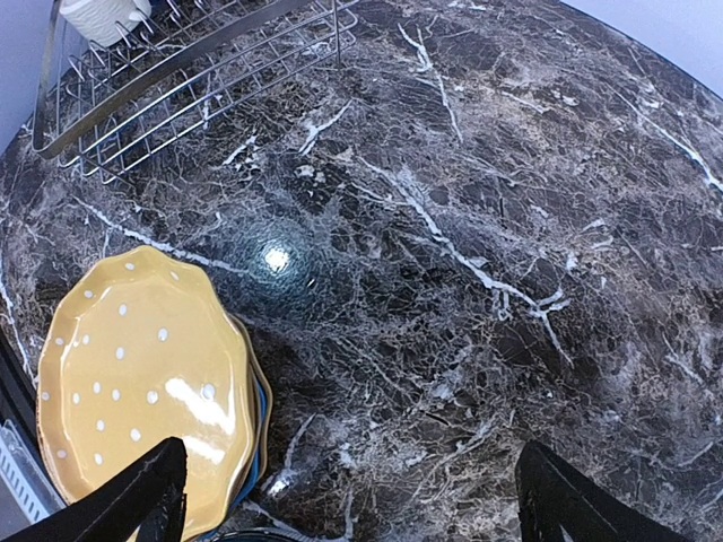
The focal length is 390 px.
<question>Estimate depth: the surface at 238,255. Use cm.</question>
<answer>29.8</answer>
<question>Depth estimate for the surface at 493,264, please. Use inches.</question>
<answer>10.6</answer>
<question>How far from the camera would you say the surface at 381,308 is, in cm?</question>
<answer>27.1</answer>
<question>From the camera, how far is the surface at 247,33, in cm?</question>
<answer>38.2</answer>
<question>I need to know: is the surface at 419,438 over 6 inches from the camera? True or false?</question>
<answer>true</answer>
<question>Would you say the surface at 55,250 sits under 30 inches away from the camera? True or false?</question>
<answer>true</answer>
